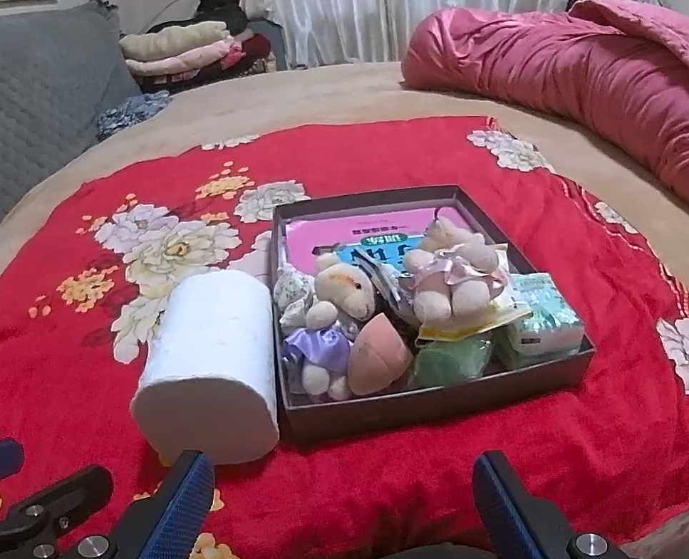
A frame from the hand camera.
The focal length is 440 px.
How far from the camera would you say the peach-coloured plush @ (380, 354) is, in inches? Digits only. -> 10.8
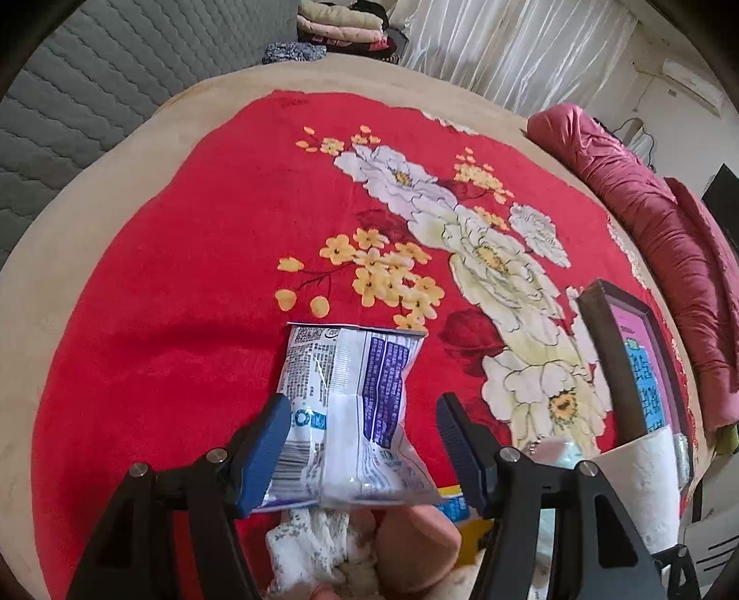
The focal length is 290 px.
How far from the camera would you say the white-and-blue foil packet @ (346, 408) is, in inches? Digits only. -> 4.8
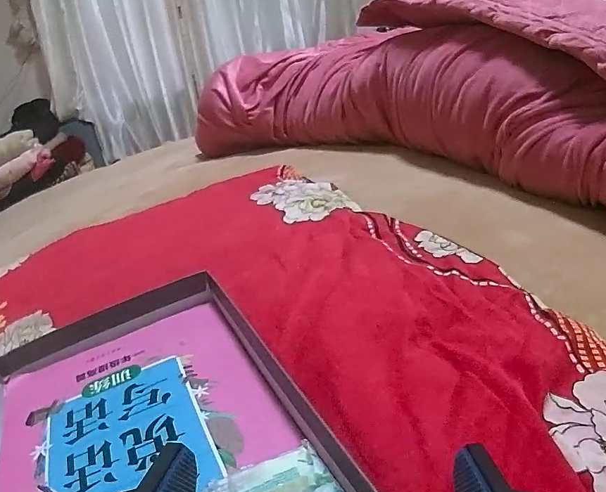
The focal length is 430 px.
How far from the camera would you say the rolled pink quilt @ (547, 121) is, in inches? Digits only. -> 17.1
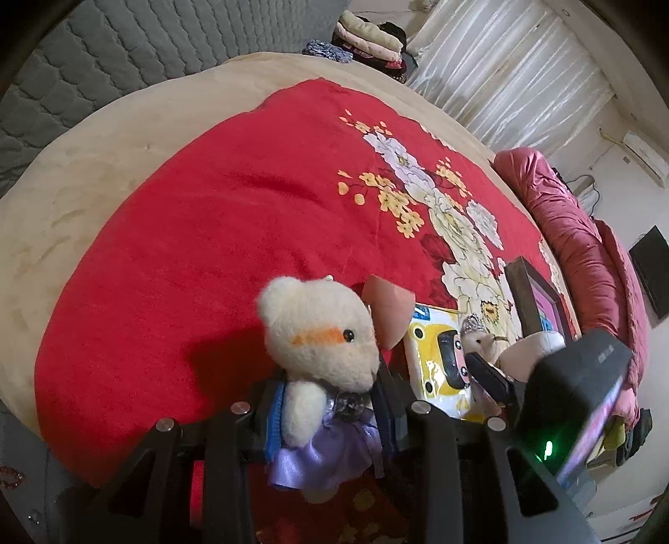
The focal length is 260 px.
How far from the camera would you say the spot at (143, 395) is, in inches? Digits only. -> 3.7
